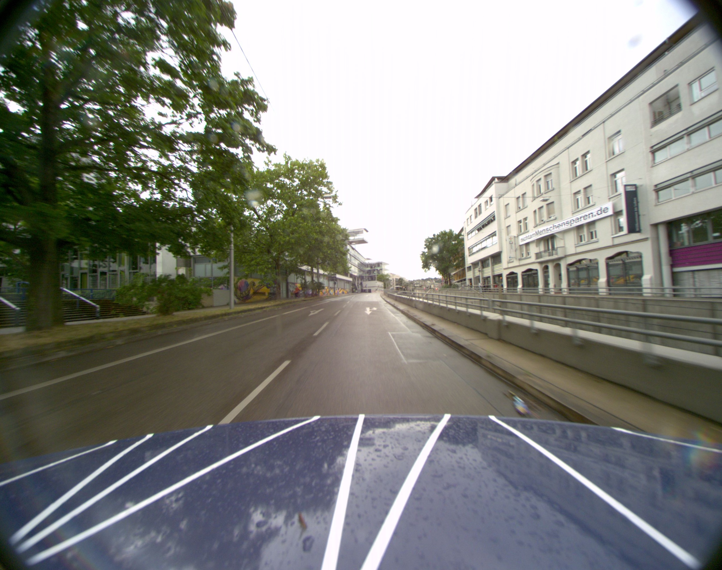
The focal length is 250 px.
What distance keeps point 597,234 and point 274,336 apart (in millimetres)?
31092

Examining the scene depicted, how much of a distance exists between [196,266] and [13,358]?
25.6 m

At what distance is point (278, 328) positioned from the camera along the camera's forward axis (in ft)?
36.5

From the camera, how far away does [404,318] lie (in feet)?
43.6

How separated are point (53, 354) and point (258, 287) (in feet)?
86.1

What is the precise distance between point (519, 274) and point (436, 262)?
140ft

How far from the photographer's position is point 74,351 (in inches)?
274

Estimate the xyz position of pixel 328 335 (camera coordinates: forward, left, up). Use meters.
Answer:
(9.09, 1.21, -1.70)

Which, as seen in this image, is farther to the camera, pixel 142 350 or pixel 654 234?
pixel 654 234

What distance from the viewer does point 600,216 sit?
23550mm

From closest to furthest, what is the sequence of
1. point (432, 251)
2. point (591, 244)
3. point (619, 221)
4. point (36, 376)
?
point (36, 376) < point (619, 221) < point (591, 244) < point (432, 251)

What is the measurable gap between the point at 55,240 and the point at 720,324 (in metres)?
20.4

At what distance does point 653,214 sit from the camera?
19591 millimetres

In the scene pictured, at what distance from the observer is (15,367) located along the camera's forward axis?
558cm

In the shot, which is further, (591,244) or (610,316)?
(591,244)

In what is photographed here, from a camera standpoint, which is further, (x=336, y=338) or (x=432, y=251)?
(x=432, y=251)

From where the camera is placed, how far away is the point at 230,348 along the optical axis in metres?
7.59

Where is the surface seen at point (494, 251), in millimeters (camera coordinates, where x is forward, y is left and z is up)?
(42567, -22229, 6059)

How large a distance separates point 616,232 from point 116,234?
35815mm

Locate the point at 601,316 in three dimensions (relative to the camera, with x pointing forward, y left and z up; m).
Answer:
(12.08, -11.38, -1.37)

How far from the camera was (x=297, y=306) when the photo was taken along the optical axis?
24245 millimetres

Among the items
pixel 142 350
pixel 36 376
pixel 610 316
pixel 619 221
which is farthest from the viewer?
pixel 619 221

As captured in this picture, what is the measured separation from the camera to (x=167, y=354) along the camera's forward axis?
6.93 metres
